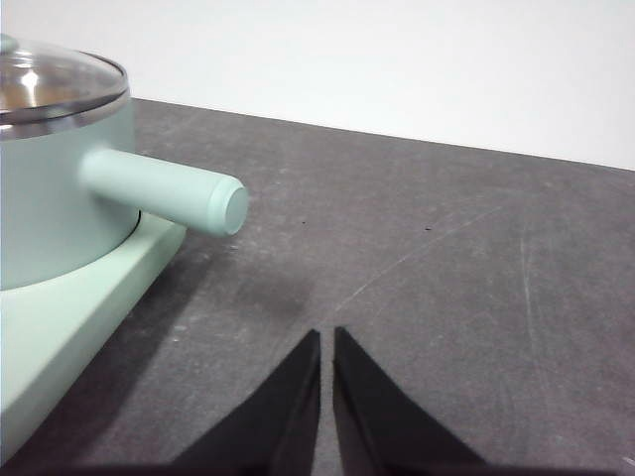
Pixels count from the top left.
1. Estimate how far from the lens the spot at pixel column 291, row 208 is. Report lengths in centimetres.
Approximately 46.6 centimetres.
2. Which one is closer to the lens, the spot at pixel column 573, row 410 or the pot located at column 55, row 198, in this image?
Looks like the pot located at column 55, row 198.
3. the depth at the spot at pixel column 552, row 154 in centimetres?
I'd say 70.2 centimetres.
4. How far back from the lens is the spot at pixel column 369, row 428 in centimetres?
7.4 centimetres.
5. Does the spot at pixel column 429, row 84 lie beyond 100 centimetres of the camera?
no
